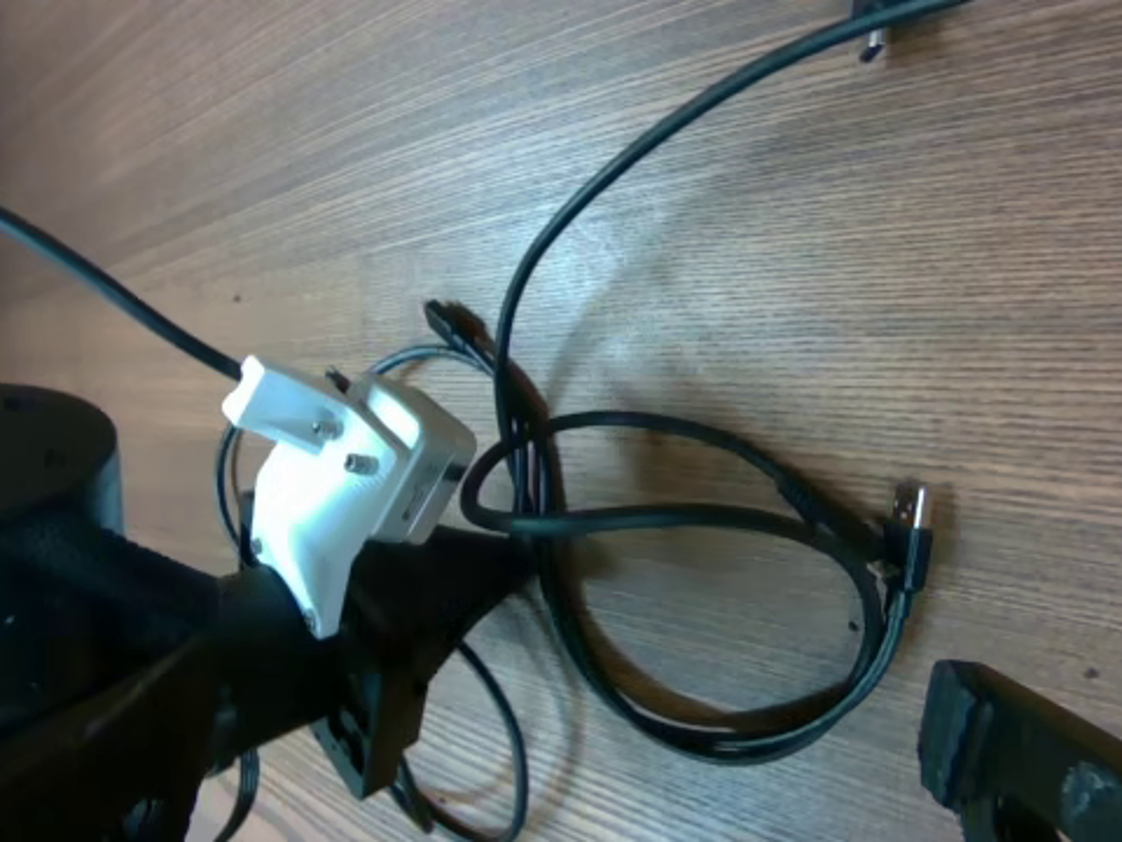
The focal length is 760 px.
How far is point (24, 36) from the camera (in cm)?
61.8
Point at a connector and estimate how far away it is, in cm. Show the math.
Pixel: (910, 522)
Endpoints: (904, 590), (911, 483)
Span in pixels = sqrt((911 - 904)^2 + (590 - 483)^2) = 107 px
Real span: about 3.3 cm
Distance from the camera = focal length * real span / span in pixels = 760 * 3.3 / 107 = 23.4 cm
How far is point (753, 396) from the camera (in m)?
0.260
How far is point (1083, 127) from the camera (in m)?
0.199
